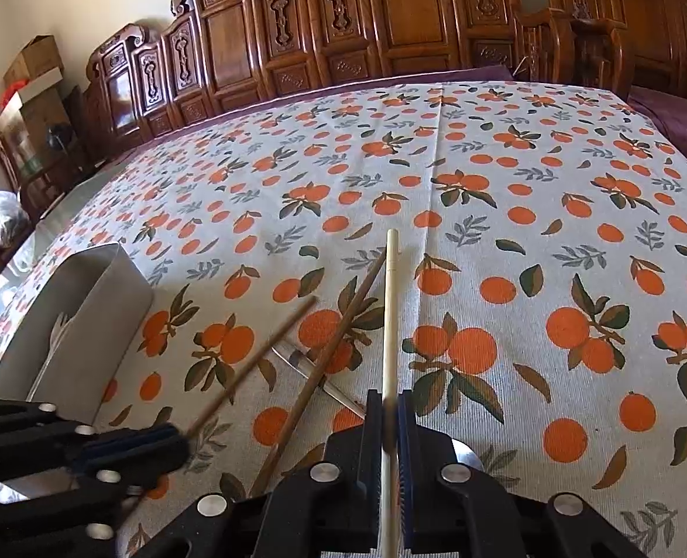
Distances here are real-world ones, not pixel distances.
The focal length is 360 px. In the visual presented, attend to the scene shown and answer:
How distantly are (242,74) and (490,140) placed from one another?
1.235 m

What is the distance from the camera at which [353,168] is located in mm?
339

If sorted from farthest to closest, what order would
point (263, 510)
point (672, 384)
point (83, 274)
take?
point (83, 274) > point (672, 384) > point (263, 510)

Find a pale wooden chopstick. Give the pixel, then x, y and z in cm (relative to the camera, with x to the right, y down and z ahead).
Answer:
(390,317), at (2.0, 1.6, 15.1)

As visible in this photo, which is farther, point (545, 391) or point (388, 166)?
point (388, 166)

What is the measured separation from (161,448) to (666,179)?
432 millimetres

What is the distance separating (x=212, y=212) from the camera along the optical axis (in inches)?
13.97

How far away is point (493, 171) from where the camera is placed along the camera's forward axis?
283 millimetres

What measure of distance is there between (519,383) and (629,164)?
0.278 m

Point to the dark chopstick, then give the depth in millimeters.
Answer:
(254, 362), 198 millimeters

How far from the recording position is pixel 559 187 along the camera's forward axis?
248 mm

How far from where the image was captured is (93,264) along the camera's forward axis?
0.283 m

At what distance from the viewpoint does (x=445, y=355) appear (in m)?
0.169

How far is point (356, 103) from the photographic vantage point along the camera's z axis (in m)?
0.515

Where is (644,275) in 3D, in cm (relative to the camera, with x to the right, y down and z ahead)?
(18.5, -0.7, 16.6)

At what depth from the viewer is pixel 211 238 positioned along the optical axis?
0.315m

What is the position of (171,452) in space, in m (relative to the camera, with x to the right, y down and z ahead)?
(-0.081, 0.075, 0.137)

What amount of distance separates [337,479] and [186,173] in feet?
1.707

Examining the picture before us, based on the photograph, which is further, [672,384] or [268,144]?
[268,144]
